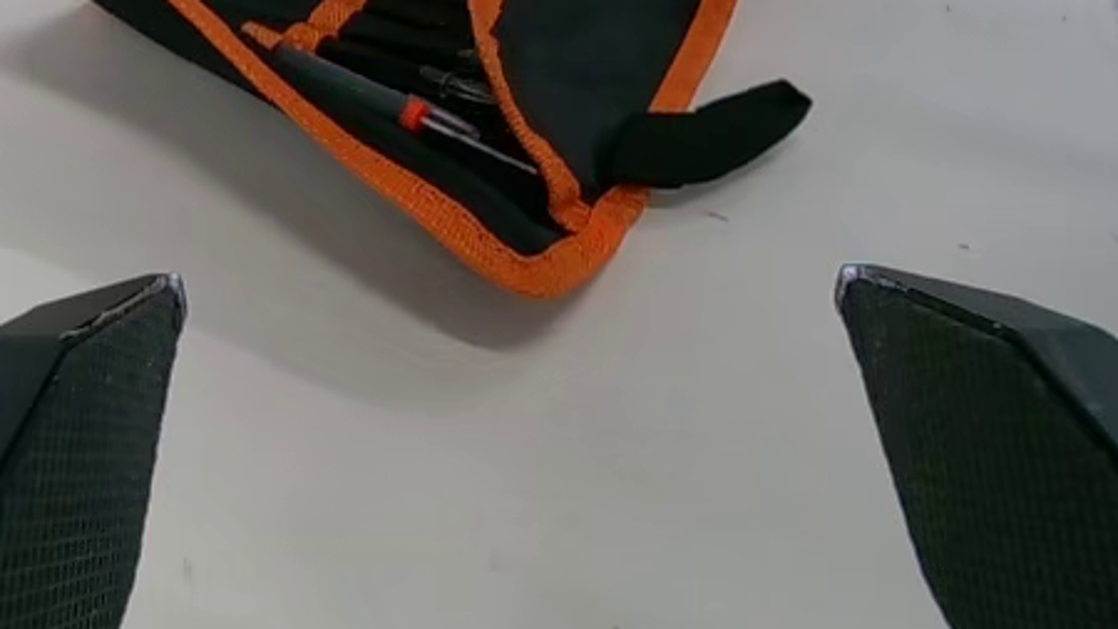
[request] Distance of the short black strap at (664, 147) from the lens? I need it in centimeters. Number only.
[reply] 23.1
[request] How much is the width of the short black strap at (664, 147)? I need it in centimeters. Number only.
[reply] 1.7
